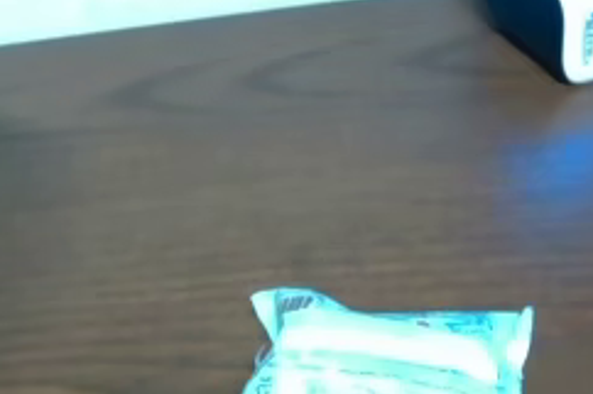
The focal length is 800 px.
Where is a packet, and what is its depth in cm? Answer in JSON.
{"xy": [390, 382], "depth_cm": 31.9}
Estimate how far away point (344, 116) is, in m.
0.486
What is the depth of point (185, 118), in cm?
50.0
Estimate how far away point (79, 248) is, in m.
0.421
